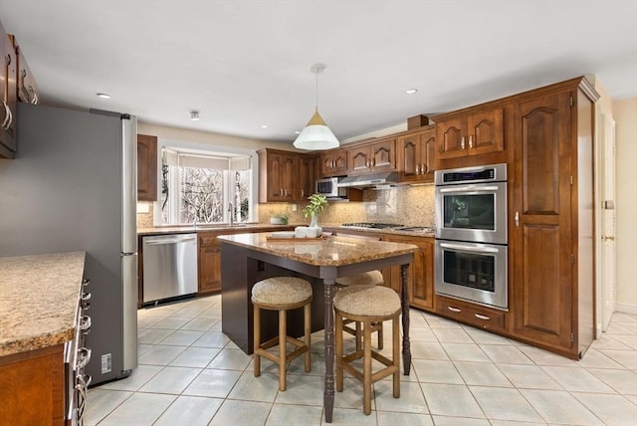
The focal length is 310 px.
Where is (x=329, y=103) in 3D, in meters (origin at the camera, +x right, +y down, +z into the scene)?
(0.13, -1.28, 3.58)

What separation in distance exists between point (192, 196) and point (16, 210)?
3.12 meters

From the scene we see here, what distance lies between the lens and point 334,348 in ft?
6.53

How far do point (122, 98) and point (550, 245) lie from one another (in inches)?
174

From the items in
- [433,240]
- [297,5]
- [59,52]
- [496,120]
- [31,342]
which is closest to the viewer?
[31,342]

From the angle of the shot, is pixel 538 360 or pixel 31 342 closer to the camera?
pixel 31 342

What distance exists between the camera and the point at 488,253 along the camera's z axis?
293 cm

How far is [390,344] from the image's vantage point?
2779 mm

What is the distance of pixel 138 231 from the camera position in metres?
3.93

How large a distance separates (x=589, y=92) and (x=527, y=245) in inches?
53.9

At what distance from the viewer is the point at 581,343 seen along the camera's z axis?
100.0 inches

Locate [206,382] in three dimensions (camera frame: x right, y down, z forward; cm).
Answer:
(-80, 120, 219)

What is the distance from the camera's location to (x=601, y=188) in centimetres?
284

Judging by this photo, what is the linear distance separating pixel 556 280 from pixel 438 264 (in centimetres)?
104

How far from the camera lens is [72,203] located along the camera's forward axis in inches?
78.8

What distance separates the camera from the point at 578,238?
246 cm

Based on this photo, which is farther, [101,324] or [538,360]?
[538,360]

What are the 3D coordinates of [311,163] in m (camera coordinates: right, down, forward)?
(-0.14, -0.92, 5.75)

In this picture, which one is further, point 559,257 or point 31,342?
point 559,257

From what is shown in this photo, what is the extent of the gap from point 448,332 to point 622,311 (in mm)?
2220

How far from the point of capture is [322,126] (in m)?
2.51

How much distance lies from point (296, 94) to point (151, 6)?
5.32 ft

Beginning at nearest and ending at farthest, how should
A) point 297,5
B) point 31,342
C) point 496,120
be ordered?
point 31,342 < point 297,5 < point 496,120
